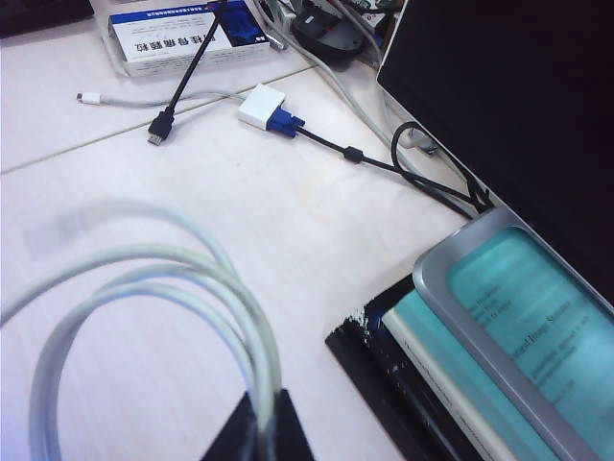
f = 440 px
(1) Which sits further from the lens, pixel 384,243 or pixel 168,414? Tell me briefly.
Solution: Pixel 384,243, it's more distant.
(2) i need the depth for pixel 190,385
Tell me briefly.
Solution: It's 14.6 inches away.
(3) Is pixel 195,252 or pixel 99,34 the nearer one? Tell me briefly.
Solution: The closer one is pixel 195,252.
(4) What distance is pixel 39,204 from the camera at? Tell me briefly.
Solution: The camera is 17.1 inches from pixel 39,204.
